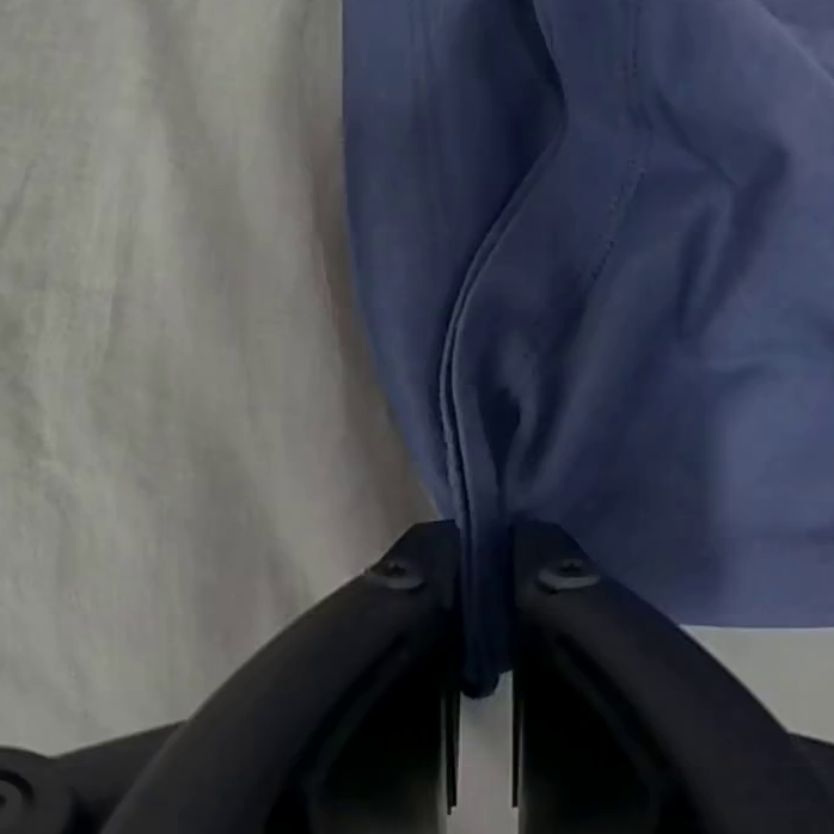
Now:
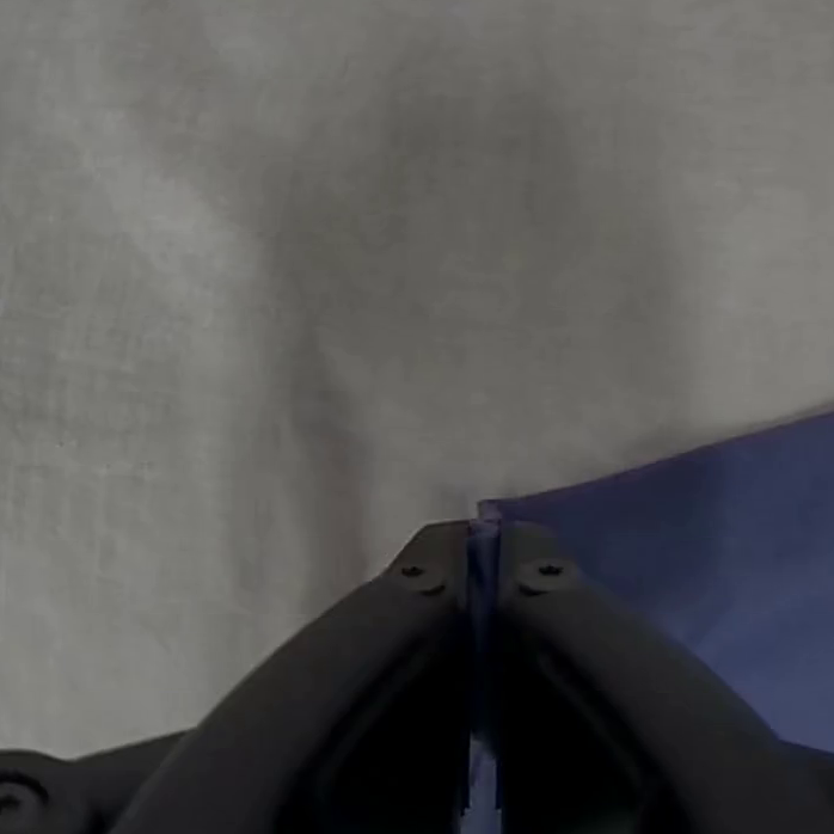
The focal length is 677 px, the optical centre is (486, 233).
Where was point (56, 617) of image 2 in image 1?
out of view
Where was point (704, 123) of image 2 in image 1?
out of view
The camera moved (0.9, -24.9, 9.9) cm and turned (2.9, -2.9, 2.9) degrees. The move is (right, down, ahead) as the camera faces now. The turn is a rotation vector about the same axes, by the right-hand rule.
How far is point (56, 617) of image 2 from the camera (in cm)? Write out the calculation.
In image 1: out of view, so can't triangulate
Depth ≈ 11.1 cm
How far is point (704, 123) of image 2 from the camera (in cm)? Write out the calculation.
In image 1: out of view, so can't triangulate
Depth ≈ 16.0 cm
